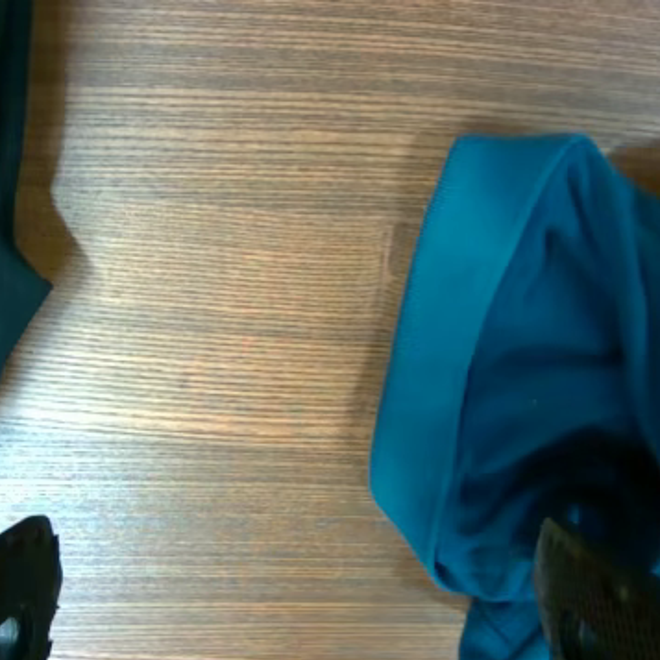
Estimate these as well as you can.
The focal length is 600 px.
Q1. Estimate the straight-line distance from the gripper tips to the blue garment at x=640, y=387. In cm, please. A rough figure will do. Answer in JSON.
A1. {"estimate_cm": 18}

